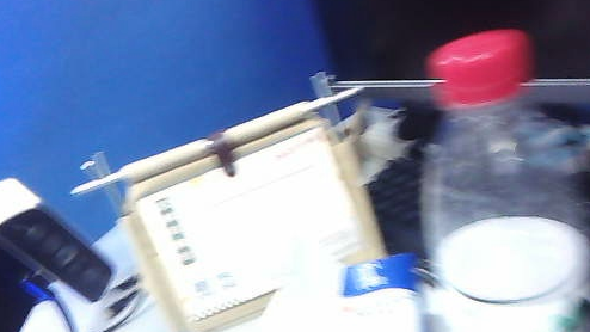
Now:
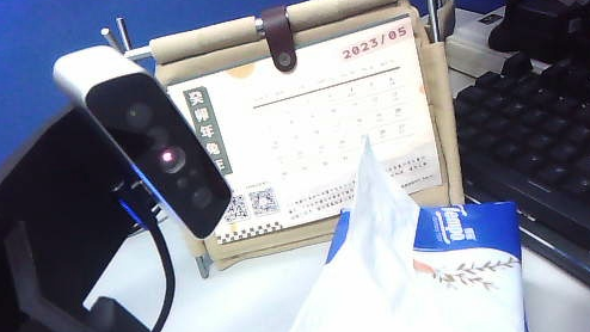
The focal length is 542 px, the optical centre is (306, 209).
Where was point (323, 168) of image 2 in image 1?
[271, 248]
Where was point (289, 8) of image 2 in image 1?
[225, 132]
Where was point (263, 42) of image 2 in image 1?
[212, 157]
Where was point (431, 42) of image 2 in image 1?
[338, 142]
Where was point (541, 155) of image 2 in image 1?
hidden
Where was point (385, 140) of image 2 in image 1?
[317, 219]
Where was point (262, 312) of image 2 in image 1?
out of view
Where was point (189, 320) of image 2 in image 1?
out of view
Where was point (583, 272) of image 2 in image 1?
hidden
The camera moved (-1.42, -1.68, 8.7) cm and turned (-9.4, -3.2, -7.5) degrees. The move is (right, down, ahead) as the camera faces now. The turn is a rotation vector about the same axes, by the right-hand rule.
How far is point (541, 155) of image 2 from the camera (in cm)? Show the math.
In image 1: hidden, so can't triangulate
Depth ≈ 33.6 cm
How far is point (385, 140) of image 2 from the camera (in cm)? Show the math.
In image 1: (317, 219)
Lens distortion: small
With the camera's turn undone = (317, 219) rotated by (9.4, 3.2, 7.5) degrees = (352, 133)
Parallax in x = 352 - 385 = -33 px
Pixels from centre = 352 - 306 = 46 px
Depth = (focal length × move right - pixels from centre × move ahead) / parallax = (542 × (-1.42) - 46 × 8.7) / (-33) = (-769.64 - 400.2) / (-33) = -1169.84 / (-33) = 35.4 cm
